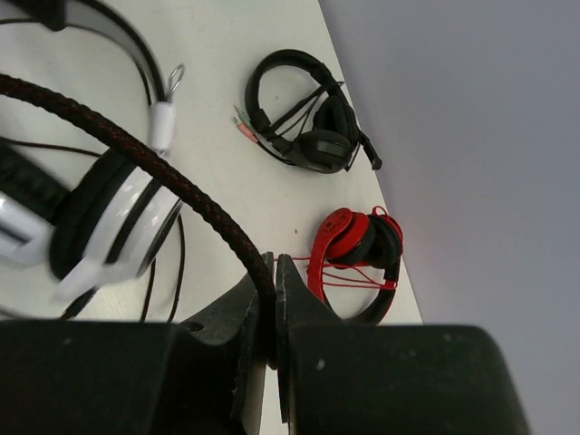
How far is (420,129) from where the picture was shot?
1.875ft

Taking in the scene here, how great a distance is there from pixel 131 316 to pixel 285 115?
34.8 centimetres

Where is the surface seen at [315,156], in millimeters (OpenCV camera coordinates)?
(36, -93, 499)

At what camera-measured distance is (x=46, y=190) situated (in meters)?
0.192

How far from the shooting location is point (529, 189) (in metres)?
0.481

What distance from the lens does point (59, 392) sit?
3.0cm

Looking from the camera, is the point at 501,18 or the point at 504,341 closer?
the point at 501,18

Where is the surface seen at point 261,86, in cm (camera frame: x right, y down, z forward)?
(-4.3, -20.4, 53.0)

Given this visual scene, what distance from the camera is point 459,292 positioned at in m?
0.610

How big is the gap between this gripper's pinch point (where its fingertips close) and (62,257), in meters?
0.124

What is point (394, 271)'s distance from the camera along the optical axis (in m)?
0.580

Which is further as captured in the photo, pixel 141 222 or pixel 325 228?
pixel 325 228

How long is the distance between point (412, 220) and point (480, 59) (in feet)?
0.897

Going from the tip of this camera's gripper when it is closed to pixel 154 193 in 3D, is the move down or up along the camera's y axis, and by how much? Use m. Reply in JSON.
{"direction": "up", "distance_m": 0.033}

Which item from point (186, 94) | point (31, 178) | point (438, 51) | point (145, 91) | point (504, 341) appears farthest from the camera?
point (504, 341)

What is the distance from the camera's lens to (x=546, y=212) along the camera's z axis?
0.473m

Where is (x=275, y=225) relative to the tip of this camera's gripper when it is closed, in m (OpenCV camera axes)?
(-0.016, -0.013, 0.363)

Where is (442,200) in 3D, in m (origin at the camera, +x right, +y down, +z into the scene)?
(0.251, -0.036, 0.581)

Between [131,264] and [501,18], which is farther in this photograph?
[501,18]

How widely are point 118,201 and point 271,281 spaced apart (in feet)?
0.416

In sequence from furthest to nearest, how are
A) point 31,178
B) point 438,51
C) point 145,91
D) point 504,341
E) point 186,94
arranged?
point 504,341 > point 438,51 > point 186,94 > point 145,91 > point 31,178

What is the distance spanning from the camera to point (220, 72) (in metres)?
0.492

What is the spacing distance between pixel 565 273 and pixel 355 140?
34.3cm

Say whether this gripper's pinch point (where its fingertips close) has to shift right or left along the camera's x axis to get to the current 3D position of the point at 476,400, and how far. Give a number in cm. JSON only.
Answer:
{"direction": "right", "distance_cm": 2.2}

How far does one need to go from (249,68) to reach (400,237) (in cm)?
33.9

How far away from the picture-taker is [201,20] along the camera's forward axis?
1.591 feet

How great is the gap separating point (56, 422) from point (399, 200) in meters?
0.658
